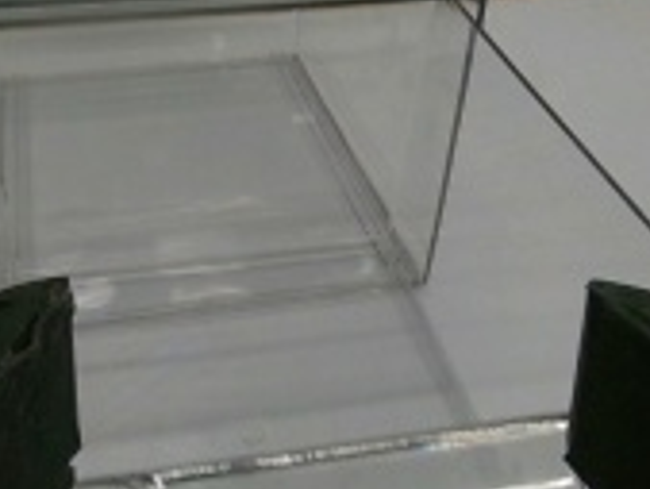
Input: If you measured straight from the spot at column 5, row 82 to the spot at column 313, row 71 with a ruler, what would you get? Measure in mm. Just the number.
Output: 87
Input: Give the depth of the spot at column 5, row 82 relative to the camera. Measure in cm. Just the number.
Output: 22.5
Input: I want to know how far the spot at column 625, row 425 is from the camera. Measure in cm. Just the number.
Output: 9.3
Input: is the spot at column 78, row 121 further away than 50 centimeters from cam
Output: nope
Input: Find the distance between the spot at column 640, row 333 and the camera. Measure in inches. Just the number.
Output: 3.6
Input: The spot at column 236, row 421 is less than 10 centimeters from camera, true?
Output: nope
